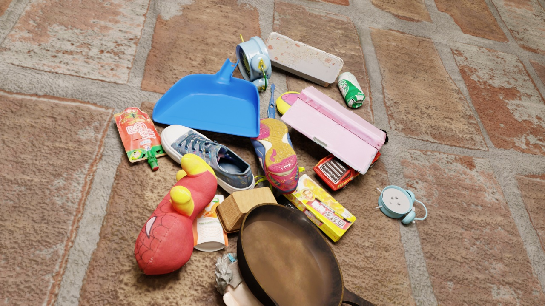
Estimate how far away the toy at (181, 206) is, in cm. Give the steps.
Edge pixels: (209, 165), (147, 275)
Physical size ≈ 22.6 cm
Size in pixels = √((209 - 147)² + (275 - 165)²) = 126 px
Focal length ≈ 390 px
Depth = focal length · physical size / size in pixels = 390 · 22.6 / 126 = 70.0 cm
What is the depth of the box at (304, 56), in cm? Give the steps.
Edge pixels: (265, 43), (339, 73)
Physical size ≈ 22.2 cm
Size in pixels = √((339 - 265)² + (73 - 43)²) = 80 px
Depth = focal length · physical size / size in pixels = 390 · 22.2 / 80 = 108.2 cm
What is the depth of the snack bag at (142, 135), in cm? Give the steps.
Edge pixels: (130, 107), (152, 171)
Physical size ≈ 14.7 cm
Size in pixels = √((152 - 130)² + (171 - 107)²) = 68 px
Depth = focal length · physical size / size in pixels = 390 · 14.7 / 68 = 84.3 cm
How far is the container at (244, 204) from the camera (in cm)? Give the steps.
Edge pixels: (220, 222), (268, 187)
Physical size ≈ 11.8 cm
Size in pixels = √((268 - 220)² + (222 - 187)²) = 59 px
Depth = focal length · physical size / size in pixels = 390 · 11.8 / 59 = 78.0 cm
